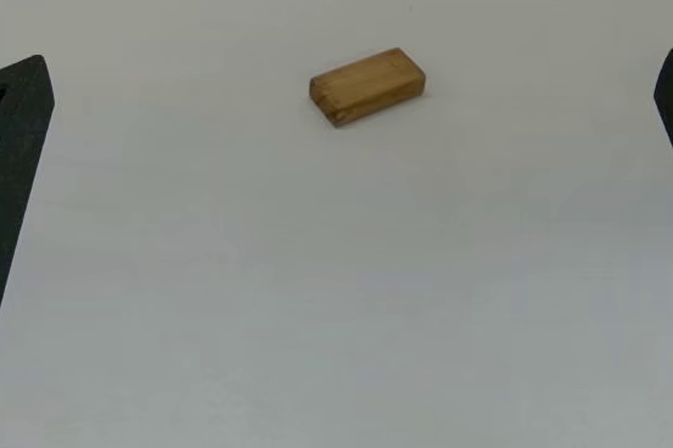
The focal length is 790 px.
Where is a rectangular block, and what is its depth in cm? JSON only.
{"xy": [366, 85], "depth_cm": 43.7}
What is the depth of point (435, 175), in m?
0.409
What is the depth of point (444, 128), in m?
0.435
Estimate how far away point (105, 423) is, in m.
0.313
